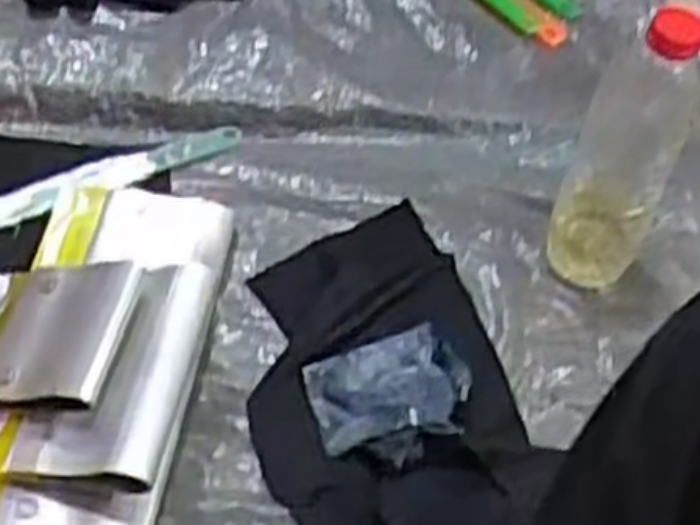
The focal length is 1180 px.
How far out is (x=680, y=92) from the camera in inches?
28.62

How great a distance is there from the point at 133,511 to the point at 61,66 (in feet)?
1.326

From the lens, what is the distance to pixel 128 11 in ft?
3.170

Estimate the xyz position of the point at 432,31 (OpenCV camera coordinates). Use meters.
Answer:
(0.068, -0.190, 0.974)

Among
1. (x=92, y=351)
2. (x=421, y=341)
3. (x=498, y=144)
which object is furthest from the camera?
(x=498, y=144)

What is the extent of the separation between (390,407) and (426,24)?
0.362m

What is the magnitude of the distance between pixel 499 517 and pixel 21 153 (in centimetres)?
44.7

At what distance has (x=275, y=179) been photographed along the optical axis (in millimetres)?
876

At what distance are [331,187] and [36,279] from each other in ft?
0.758

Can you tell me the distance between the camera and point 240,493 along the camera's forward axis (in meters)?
0.737

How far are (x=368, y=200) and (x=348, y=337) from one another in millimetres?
119

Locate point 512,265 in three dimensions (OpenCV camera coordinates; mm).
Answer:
(116, 2, 849)

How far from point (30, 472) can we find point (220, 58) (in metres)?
0.378

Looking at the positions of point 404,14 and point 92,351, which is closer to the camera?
point 92,351

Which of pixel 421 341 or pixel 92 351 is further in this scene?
pixel 421 341

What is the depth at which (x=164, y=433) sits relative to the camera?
71.5 cm

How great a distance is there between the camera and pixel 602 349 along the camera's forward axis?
0.809 m

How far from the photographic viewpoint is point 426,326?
0.808 metres

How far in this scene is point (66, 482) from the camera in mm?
706

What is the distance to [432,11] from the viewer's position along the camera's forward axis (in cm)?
98.4

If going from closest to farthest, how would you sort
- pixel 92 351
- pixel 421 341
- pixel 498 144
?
pixel 92 351
pixel 421 341
pixel 498 144

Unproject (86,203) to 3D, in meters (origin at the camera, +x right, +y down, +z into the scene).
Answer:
(-0.192, -0.043, 0.854)

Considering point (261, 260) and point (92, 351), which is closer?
point (92, 351)
